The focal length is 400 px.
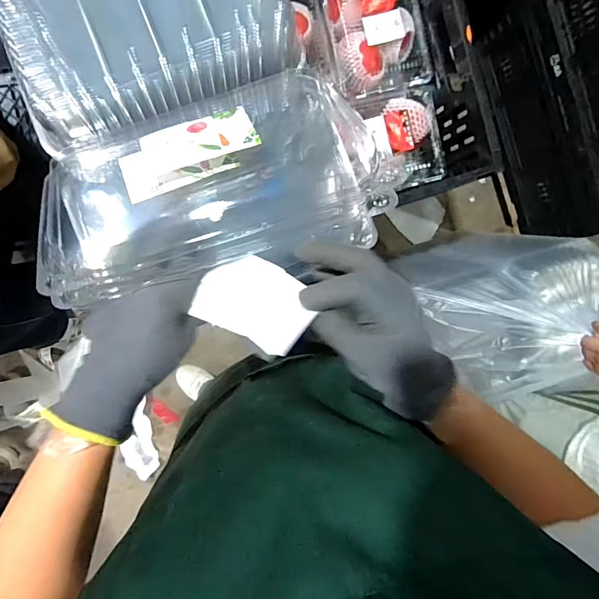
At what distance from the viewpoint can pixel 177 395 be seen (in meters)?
1.283

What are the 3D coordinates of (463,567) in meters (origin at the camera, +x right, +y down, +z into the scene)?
(0.076, 0.127, 0.195)

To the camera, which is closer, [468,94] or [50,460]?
[50,460]

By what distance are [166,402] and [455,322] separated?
0.940 m

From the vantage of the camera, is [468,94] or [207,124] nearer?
[207,124]

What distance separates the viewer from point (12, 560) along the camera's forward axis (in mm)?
238

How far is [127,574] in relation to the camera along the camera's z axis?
0.220 meters

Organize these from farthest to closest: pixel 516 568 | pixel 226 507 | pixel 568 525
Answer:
pixel 568 525 > pixel 226 507 > pixel 516 568

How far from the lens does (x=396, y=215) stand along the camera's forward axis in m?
1.288

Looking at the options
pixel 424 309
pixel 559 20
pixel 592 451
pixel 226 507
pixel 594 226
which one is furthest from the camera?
pixel 594 226

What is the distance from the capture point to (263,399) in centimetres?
38.9

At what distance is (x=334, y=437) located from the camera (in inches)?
10.99

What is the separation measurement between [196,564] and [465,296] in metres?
0.626

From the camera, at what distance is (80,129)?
0.341 m

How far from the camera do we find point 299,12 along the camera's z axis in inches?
23.74

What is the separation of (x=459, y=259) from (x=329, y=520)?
808mm

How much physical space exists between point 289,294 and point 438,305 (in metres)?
0.488

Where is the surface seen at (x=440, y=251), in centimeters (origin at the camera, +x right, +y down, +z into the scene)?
(33.6, -11.8, 101.2)

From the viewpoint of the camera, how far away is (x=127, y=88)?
34.1 cm

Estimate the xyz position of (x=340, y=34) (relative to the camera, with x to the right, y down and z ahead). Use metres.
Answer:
(0.059, -0.416, 0.636)

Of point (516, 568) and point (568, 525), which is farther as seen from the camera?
point (568, 525)

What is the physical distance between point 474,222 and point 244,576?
1414mm

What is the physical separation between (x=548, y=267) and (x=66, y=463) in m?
0.786
